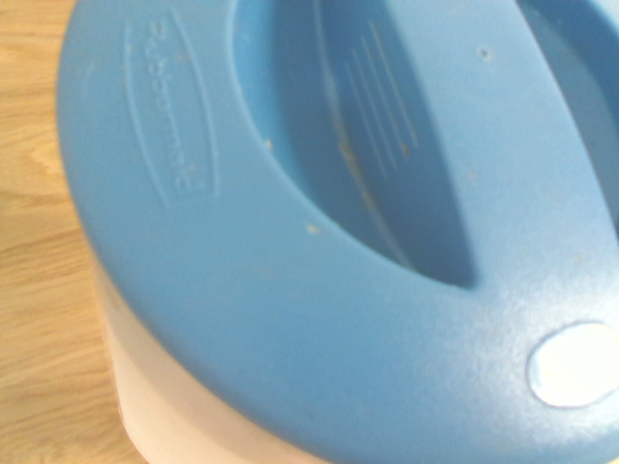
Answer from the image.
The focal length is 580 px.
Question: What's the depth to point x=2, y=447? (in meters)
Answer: 0.263

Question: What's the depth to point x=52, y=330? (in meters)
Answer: 0.292

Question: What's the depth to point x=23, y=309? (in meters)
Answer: 0.293

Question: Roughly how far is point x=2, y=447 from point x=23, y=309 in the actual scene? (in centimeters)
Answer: 6.5

